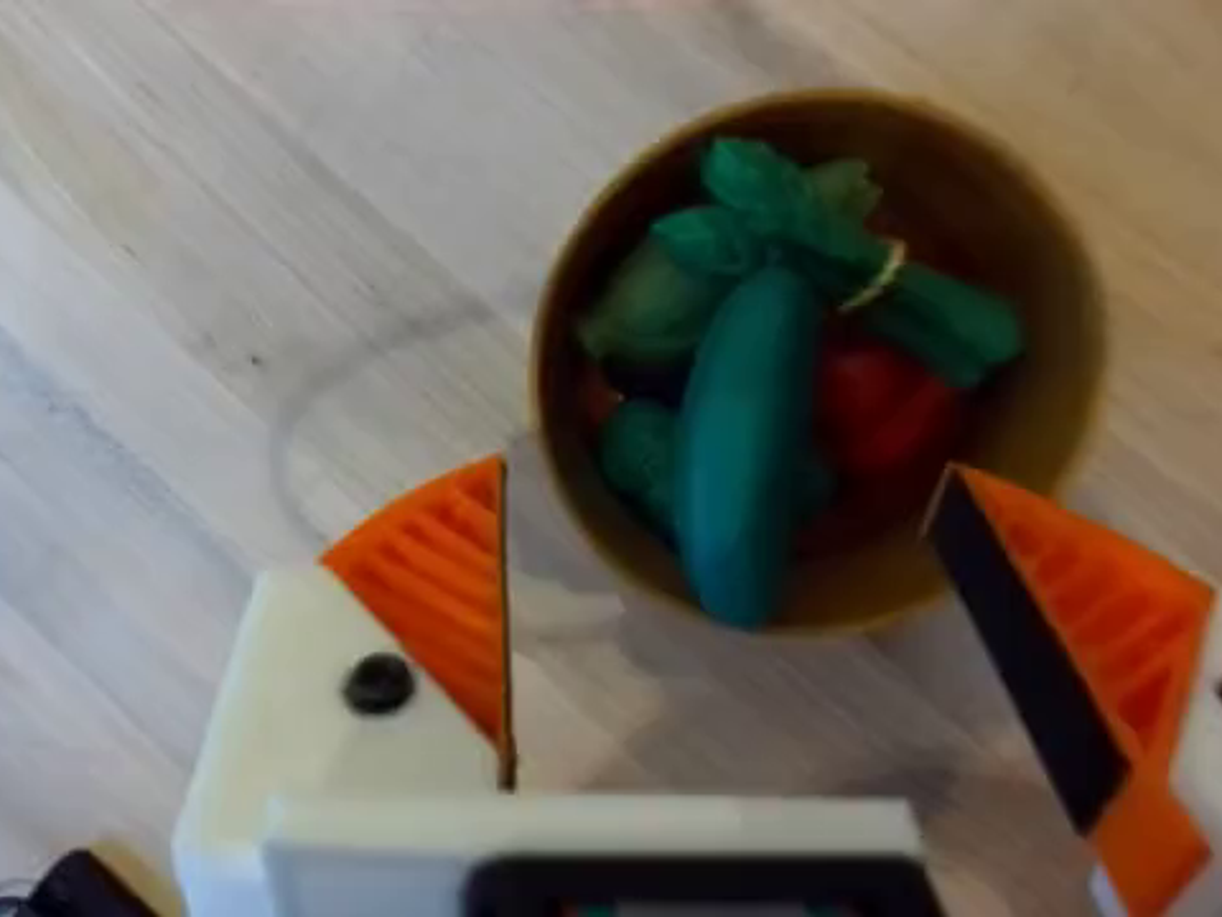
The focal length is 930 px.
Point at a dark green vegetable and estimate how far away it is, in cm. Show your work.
Pixel: (747, 457)
Endpoints: (730, 622), (759, 269)
Size in pixels = √((759 − 730)² + (622 − 269)²) = 354 px
Physical size ≈ 8.7 cm
Depth = focal length × physical size / size in pixels = 930 × 8.7 / 354 = 22.9 cm
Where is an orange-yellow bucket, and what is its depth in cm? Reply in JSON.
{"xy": [1060, 304], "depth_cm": 23.5}
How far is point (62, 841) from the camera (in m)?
0.40
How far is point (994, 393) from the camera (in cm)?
27.2
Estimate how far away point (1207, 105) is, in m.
0.29
